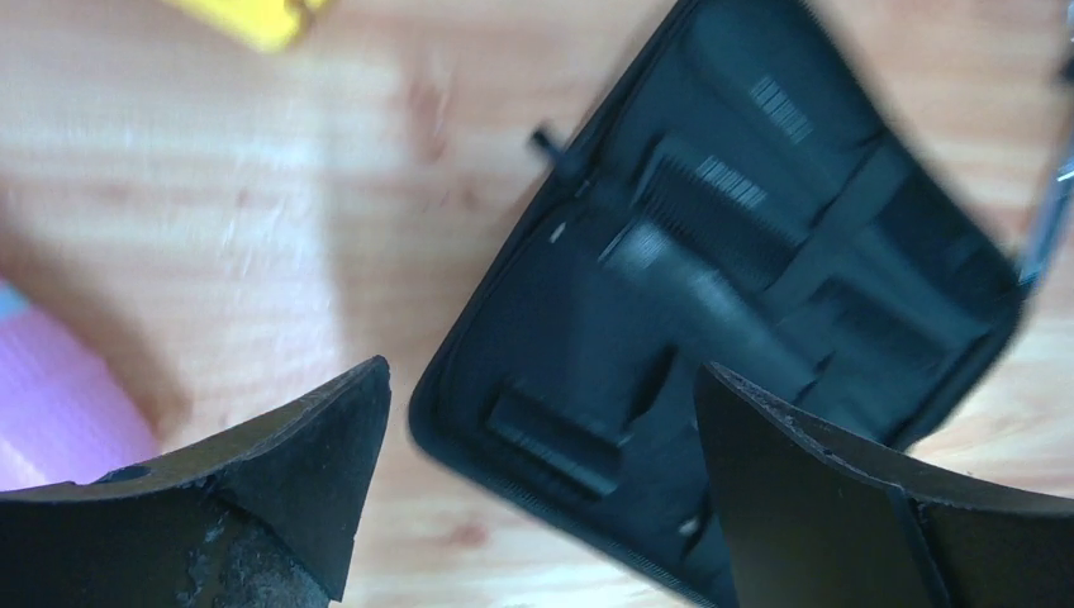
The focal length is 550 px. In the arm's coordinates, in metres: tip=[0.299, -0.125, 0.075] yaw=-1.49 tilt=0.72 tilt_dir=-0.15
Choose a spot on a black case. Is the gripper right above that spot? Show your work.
Black case: at (740, 234)
Where the gripper would land: (512, 329)
Gap right in the image ≈ 0.090 m
Gap up in the image ≈ 0.035 m
Image right, in the arm's axes = (cos(yaw), sin(yaw)) = (cos(-1.49), sin(-1.49)) = (0.081, -0.997)
Image up, in the arm's axes = (-sin(yaw), cos(yaw)) = (0.997, 0.081)
Move = gap right · image right + gap up · image up = 0.090 · (0.081, -0.997) + 0.035 · (0.997, 0.081) = (0.042, -0.087) m
Target = tip + move = (0.299, -0.125) + (0.042, -0.087) = (0.341, -0.212) m
Length of the move = √(0.042² + (-0.087)²) = 0.097 m
Lined up (within 0.02 m)? 0.097 ≥ 0.02, so no
